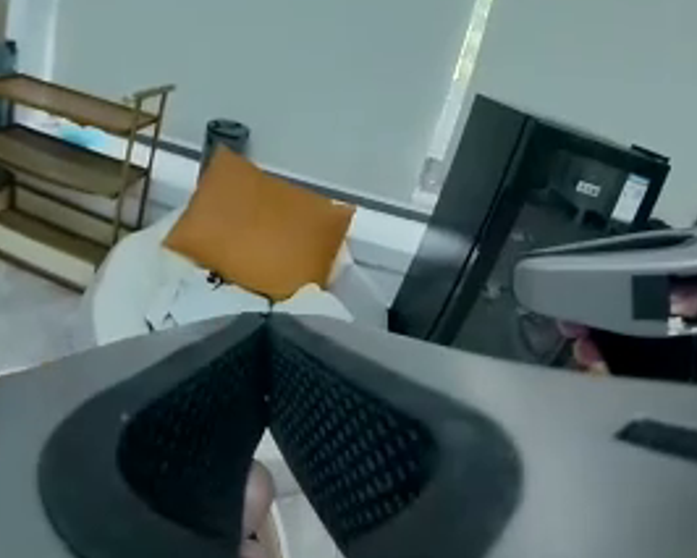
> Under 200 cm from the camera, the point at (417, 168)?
yes
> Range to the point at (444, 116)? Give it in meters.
Around 1.510 m.
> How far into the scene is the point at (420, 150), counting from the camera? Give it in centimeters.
It's roughly 159.0 cm from the lens.
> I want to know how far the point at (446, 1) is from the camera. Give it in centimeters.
That's 124.4 cm.
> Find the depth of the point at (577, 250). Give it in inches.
About 8.4 in from the camera.
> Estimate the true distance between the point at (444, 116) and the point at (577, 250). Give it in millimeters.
That's roughly 1461 mm.
